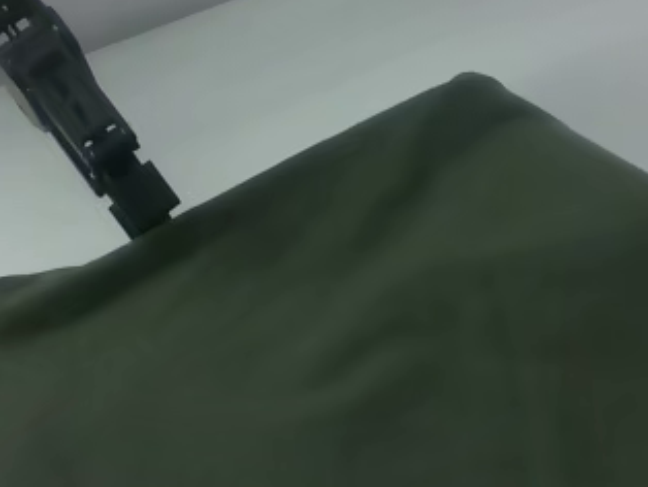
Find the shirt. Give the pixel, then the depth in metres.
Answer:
(426, 413), 0.348 metres

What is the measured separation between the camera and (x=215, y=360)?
0.384m

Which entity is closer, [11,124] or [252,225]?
[252,225]

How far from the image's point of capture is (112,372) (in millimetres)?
393

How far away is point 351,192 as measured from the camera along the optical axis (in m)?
0.452

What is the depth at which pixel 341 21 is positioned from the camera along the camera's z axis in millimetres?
680

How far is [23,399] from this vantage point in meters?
0.394

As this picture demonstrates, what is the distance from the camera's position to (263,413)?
1.180 ft

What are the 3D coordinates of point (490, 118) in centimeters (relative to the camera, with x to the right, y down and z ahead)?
(6.1, -4.6, 46.3)

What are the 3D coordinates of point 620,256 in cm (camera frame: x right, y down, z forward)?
(9.1, 0.4, 39.1)

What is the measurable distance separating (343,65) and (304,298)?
244mm

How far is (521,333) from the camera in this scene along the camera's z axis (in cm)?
36.9

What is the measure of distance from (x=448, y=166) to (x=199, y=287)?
0.104 metres

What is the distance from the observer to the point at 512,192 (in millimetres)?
435

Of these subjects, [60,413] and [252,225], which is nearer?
[60,413]

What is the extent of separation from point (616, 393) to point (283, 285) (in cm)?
11.9

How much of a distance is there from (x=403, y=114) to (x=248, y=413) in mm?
159

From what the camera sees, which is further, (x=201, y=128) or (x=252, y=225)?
(x=201, y=128)
